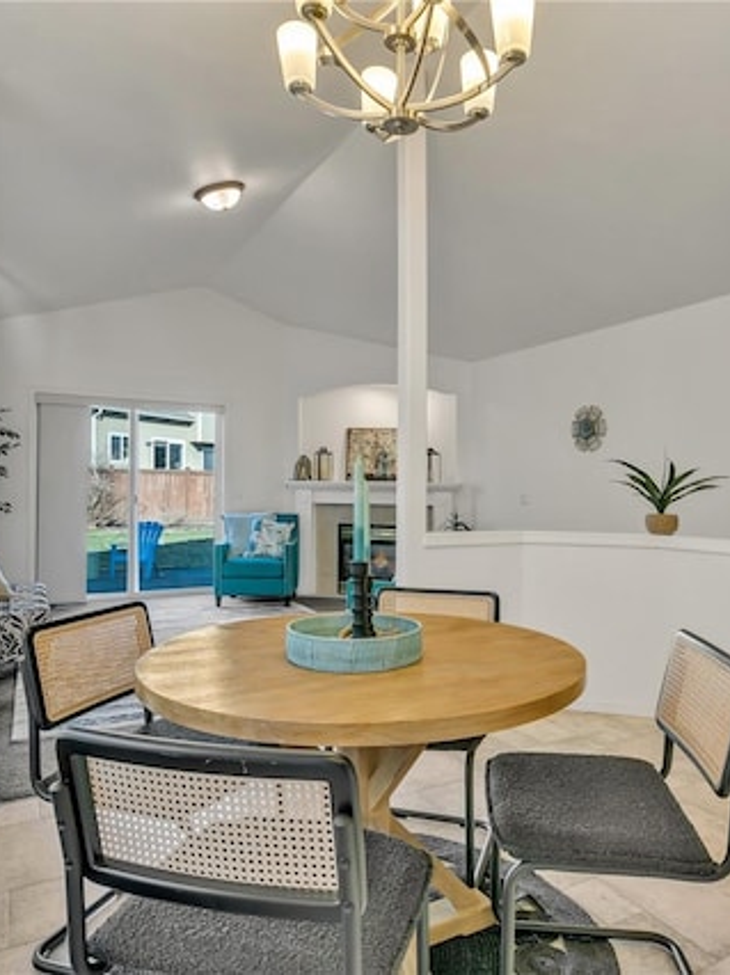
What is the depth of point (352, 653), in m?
1.41
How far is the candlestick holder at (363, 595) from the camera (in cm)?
149.8
